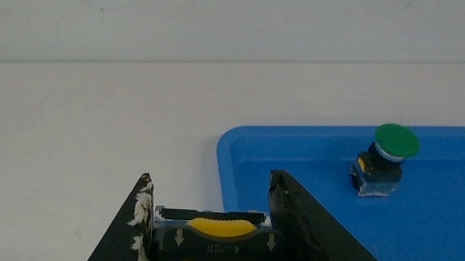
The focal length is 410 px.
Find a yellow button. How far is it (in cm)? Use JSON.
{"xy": [223, 228], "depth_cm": 8.3}
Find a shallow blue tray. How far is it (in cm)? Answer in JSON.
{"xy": [429, 232], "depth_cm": 38.9}
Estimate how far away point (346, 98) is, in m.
0.529
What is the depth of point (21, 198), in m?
0.402
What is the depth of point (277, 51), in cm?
58.5
